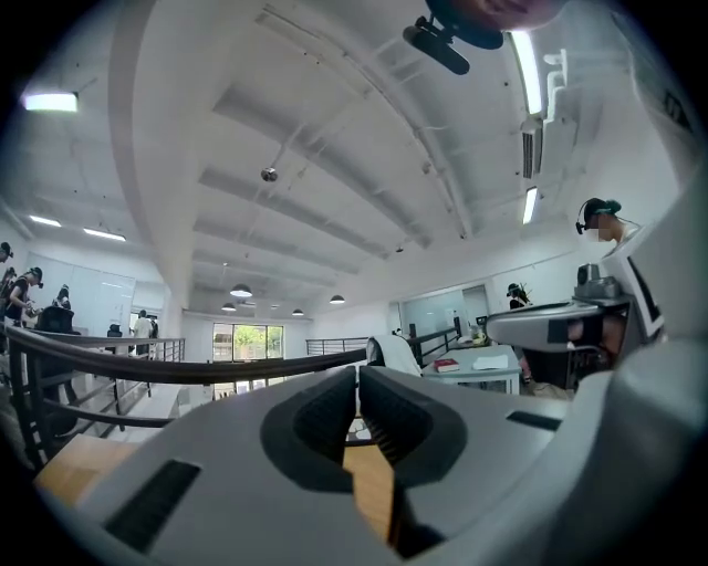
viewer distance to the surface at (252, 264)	482.9cm.
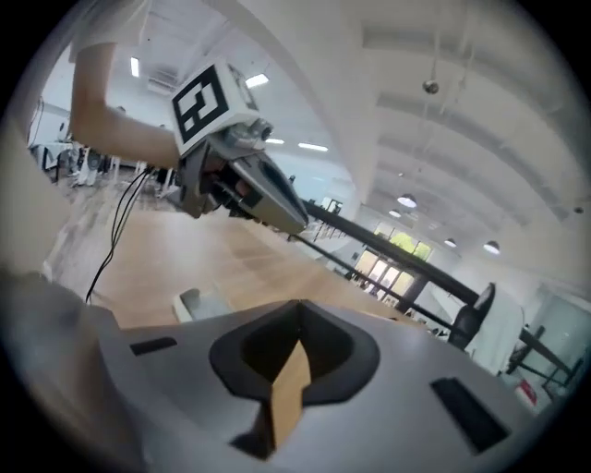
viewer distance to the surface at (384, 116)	247.9cm.
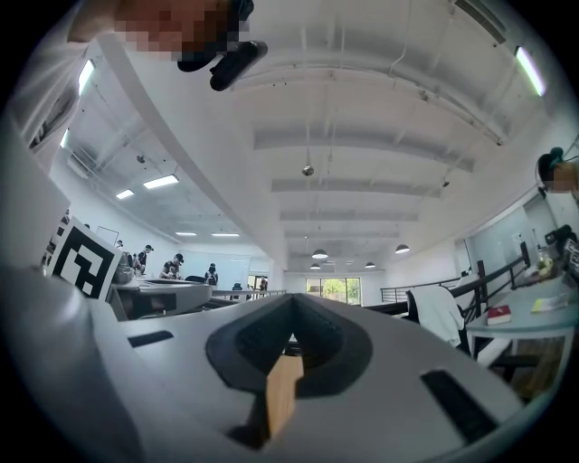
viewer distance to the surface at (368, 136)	206.2cm.
